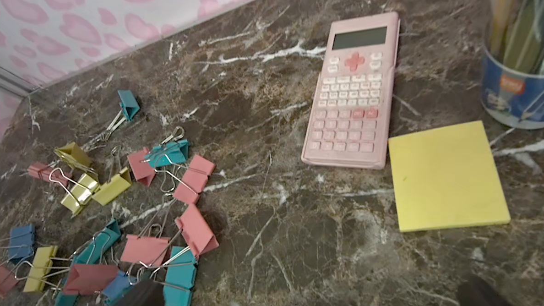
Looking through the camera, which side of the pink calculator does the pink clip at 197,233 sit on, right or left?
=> left
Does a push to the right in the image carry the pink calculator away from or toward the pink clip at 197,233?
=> away from
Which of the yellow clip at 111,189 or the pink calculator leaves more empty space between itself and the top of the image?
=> the yellow clip
